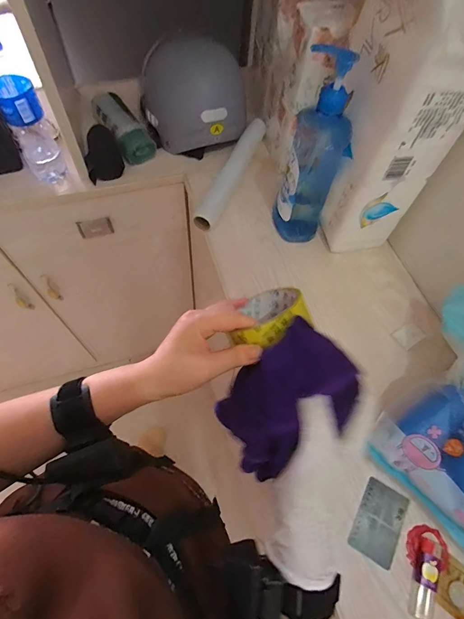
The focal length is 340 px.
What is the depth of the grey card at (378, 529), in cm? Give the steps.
Endpoints: (390, 487), (367, 558)
Physical span: about 9.2 cm
Apparent span = sqrt((390 - 367)^2 + (558 - 487)^2) = 75 px
Distance = focal length * physical span / apparent span = 340 * 9.2 / 75 = 41.7 cm
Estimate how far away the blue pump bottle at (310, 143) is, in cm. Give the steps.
Endpoints: (342, 47), (297, 243)
Physical span: about 30.5 cm
Apparent span = sqrt((342 - 297)^2 + (243 - 47)^2) = 201 px
Distance = focal length * physical span / apparent span = 340 * 30.5 / 201 = 51.6 cm
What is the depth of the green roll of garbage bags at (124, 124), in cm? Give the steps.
Endpoints: (100, 93), (147, 161)
Physical span: about 17.2 cm
Apparent span = sqrt((147 - 100)^2 + (161 - 93)^2) = 83 px
Distance = focal length * physical span / apparent span = 340 * 17.2 / 83 = 70.5 cm
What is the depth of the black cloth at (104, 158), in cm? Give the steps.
Endpoints: (94, 124), (109, 181)
Physical span: about 11.7 cm
Apparent span = sqrt((109 - 94)^2 + (181 - 124)^2) = 59 px
Distance = focal length * physical span / apparent span = 340 * 11.7 / 59 = 67.4 cm
